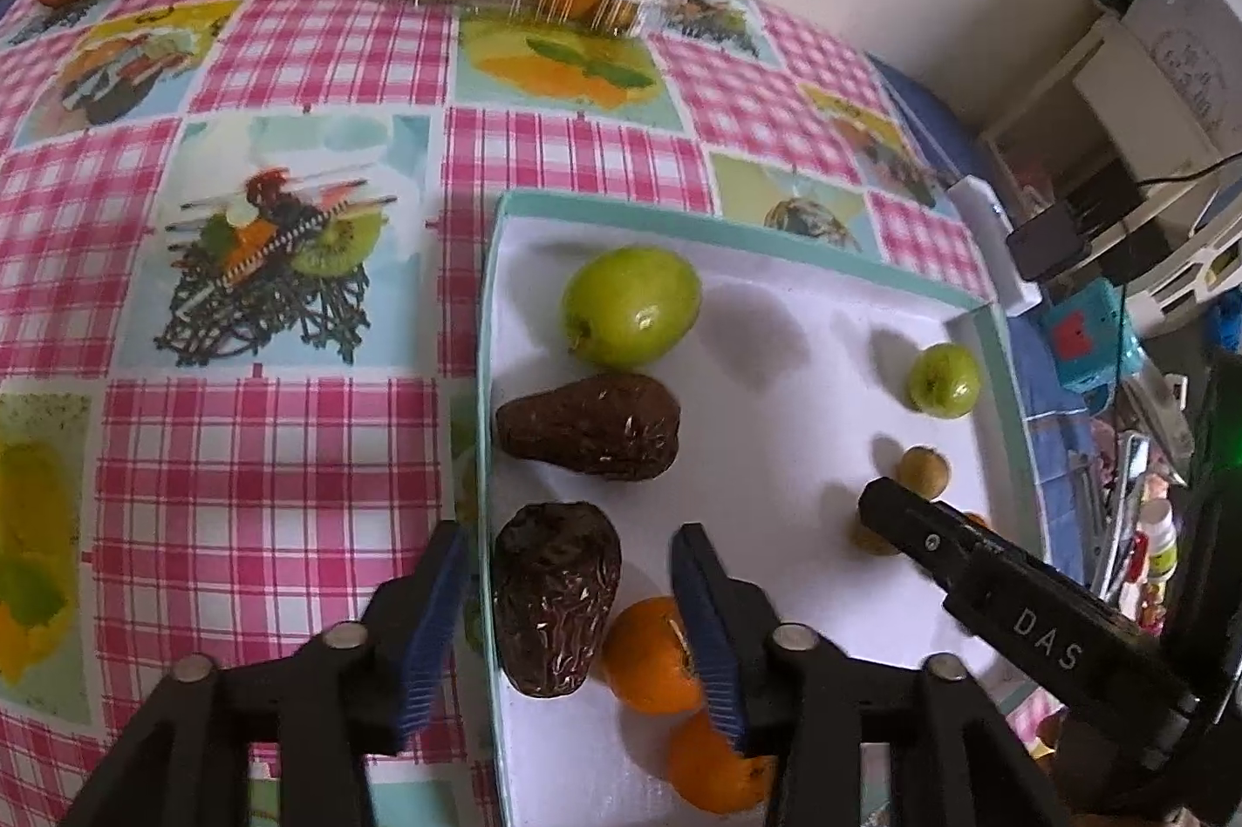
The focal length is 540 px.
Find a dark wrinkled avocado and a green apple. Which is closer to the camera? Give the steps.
Dark wrinkled avocado: at (556, 608), depth ≈ 13.0 cm
Green apple: at (631, 305), depth ≈ 16.2 cm
Depths: 13.0 < 16.2
Closer: dark wrinkled avocado
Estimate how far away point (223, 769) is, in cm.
4.5
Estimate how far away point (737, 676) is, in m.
0.071
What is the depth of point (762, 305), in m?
0.223
